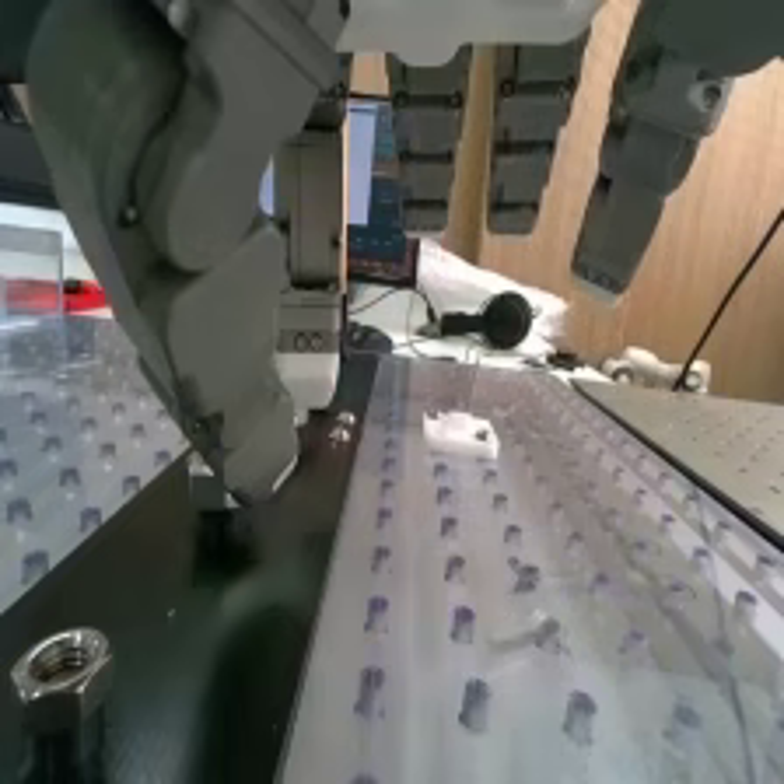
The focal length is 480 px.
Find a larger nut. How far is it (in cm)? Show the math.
Pixel: (64, 680)
Opposite edges: (52, 639), (79, 722)
Size in pixels = √((79 − 52)² + (722 − 639)²) = 87 px
Actual size ≈ 1.3 cm
Distance = focal length × actual size / size in pixels = 480 × 1.3 / 87 = 7.2 cm
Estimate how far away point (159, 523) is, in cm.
14.5
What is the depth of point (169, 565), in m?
0.13
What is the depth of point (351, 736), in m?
0.10
